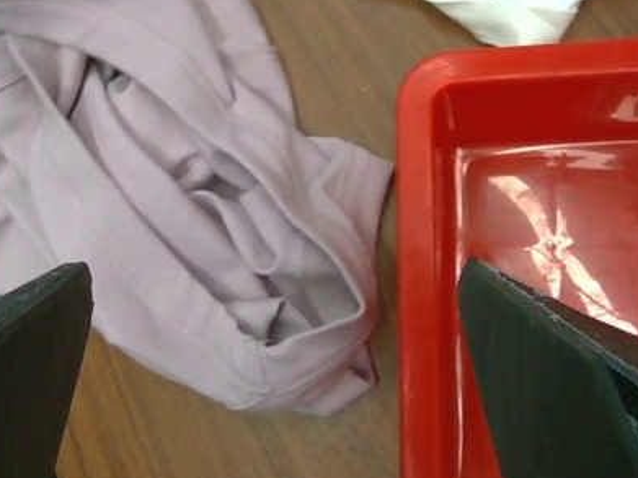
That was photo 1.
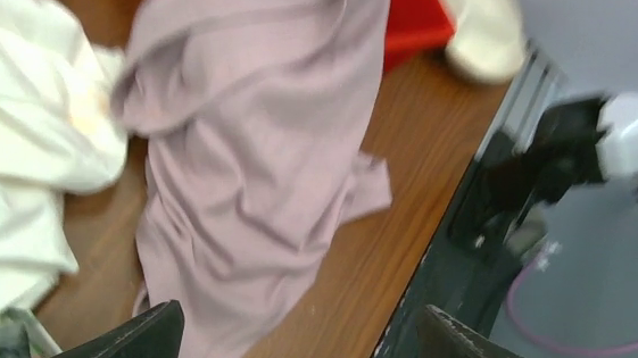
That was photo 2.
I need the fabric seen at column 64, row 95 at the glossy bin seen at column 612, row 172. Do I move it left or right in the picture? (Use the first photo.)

Right

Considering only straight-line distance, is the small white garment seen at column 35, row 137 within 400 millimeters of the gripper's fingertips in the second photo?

Yes

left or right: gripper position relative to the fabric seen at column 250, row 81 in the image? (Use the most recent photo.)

Right

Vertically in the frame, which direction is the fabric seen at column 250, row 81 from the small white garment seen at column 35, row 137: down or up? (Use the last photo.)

Up

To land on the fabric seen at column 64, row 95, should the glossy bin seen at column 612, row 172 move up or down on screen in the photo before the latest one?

Up

